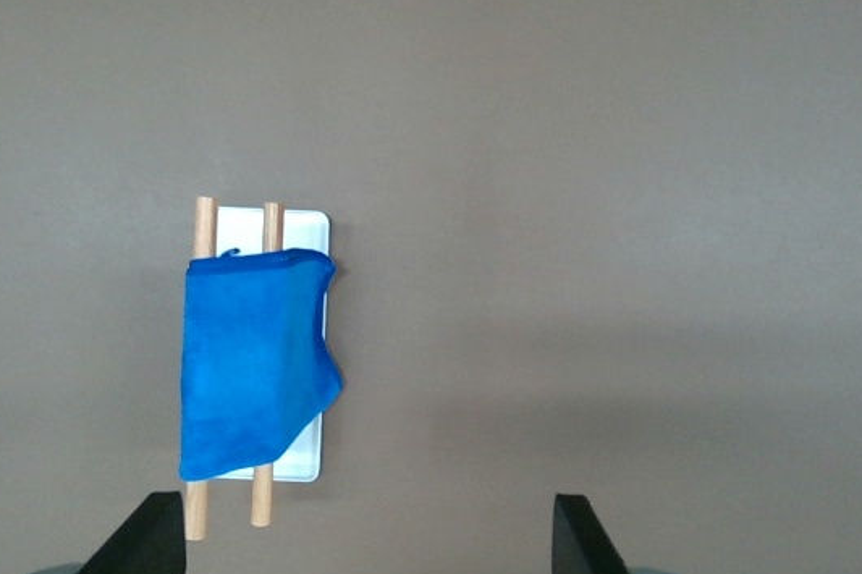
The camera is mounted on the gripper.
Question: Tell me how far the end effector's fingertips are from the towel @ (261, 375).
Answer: The towel @ (261, 375) is 302 millimeters away.

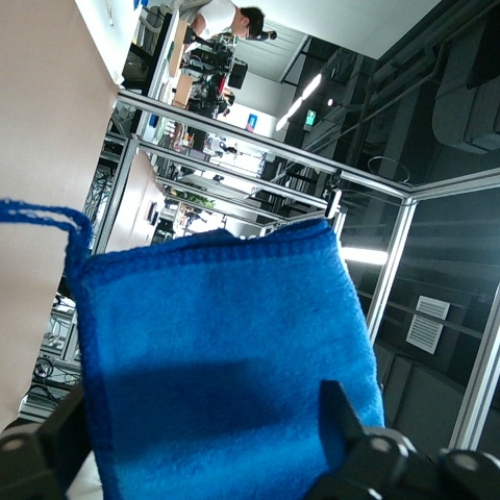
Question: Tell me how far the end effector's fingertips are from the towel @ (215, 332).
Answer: The towel @ (215, 332) is 41 millimeters away.

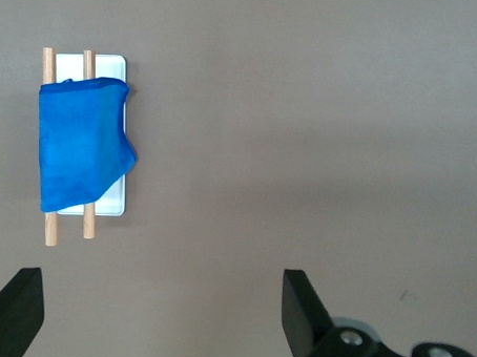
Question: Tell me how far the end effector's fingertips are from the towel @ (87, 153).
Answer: The towel @ (87, 153) is 364 millimeters away.

